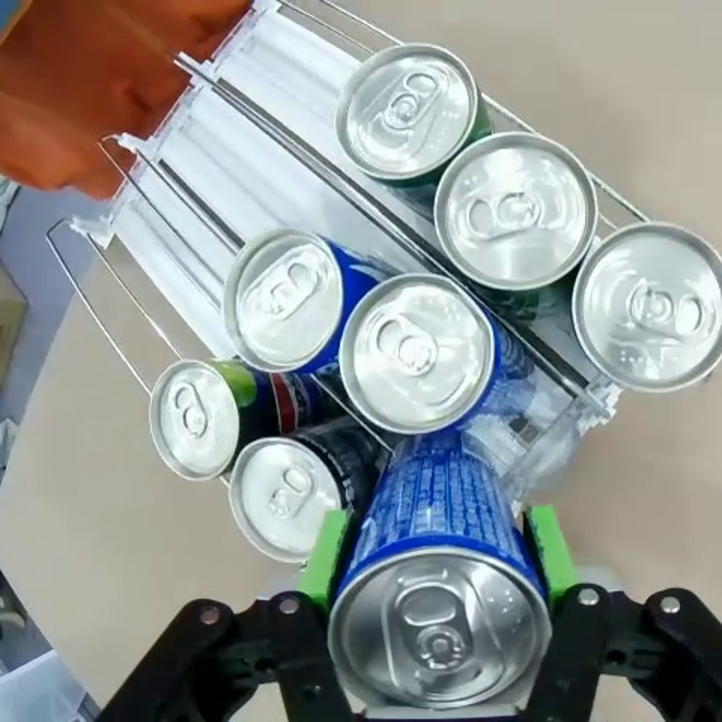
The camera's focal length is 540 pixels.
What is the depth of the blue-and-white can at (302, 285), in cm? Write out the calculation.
Actual span ≈ 5.2 cm
Edge pixels: (261, 368), (326, 239)
Span in the image = sqrt((326 - 261)^2 + (368 - 239)^2) = 144 px
Depth = focal length * actual span / span in the image = 540 * 5.2 / 144 = 19.5 cm
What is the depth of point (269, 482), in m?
0.207
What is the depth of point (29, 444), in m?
0.415
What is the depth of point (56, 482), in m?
0.406
